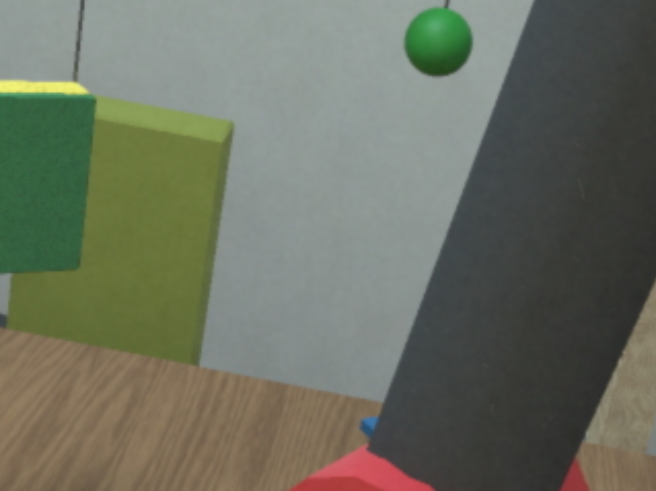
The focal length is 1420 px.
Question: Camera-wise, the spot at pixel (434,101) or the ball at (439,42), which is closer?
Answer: The ball at (439,42), I think.

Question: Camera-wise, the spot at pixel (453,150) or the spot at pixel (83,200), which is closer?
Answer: The spot at pixel (83,200), I think.

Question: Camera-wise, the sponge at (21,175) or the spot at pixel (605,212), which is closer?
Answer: The spot at pixel (605,212), I think.

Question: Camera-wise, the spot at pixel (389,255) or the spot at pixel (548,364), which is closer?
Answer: The spot at pixel (548,364), I think.

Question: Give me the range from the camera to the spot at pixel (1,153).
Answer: Maybe 70.0 cm.

